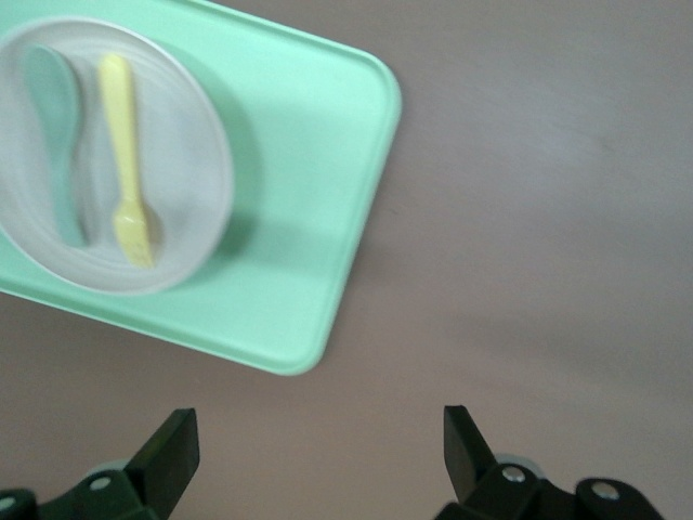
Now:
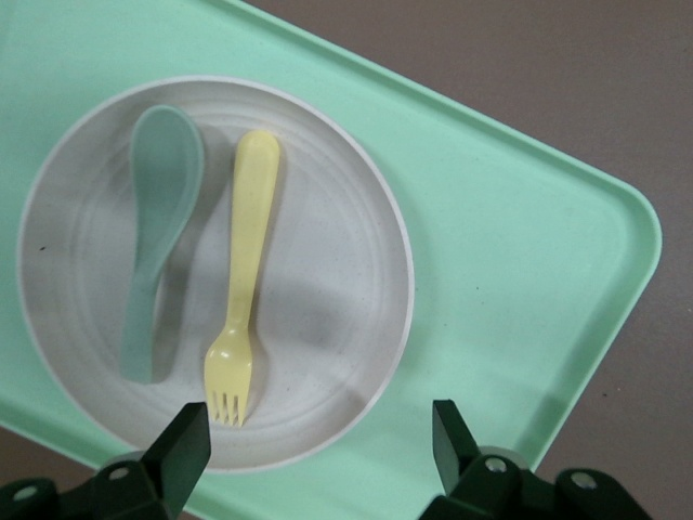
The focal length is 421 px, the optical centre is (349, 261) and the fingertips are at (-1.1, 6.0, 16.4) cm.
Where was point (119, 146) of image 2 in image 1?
[17, 81]
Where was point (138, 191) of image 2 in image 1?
[37, 110]
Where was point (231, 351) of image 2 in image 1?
[131, 217]
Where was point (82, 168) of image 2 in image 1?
out of view
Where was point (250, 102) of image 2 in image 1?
[95, 33]
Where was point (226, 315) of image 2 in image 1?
[122, 192]
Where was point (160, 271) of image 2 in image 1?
[68, 164]
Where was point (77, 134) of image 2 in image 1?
out of view
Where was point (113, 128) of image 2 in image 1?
[7, 67]
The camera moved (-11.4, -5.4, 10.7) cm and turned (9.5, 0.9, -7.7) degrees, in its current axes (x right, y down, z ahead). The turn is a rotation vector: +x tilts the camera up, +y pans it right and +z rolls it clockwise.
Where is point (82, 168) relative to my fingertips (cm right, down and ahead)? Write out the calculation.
Match in image 1: out of view, so can't triangulate
Depth ~ 21.5 cm
Right of the camera ~ -13.8 cm
Down from the camera ~ -4.8 cm
From the fingertips = (right, down, depth) - fingertips = (-13.8, -4.8, 21.5) - (-1.1, 6.0, 16.4) = (-12.7, -10.8, 5.1) cm
Between the fingers? no
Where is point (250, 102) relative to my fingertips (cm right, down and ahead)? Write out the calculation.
Match in image 1: (95, 33)
Lens distortion: small
With the camera's turn undone = (95, 33) rotated by (-9.5, -0.9, 7.7) degrees = (132, 86)
Disparity in x = 132 - 250 = -118 px
Pixels from centre = 132 - 349 = -217 px
Depth = (focal length * move right - pixels from centre * move ahead) / disparity = (421 * (-11.4) - (-217) * 10.7) / (-118) = (-4799.4 - (-2321.9)) / (-118) = -2477.5 / (-118) = 21.0 cm
Right of the camera = (x - centre x) * depth / focal length = (250 - 349) * 21.0 / 421 = -4.9 cm
Down from the camera = (y - centre y) * depth / focal length = (102 - 261) * 21.0 / 421 = -7.9 cm
From the fingertips = (right, down, depth) - fingertips = (-4.9, -7.9, 21.0) - (-1.1, 6.0, 16.4) = (-3.8, -13.9, 4.6) cm
Between the fingers? no
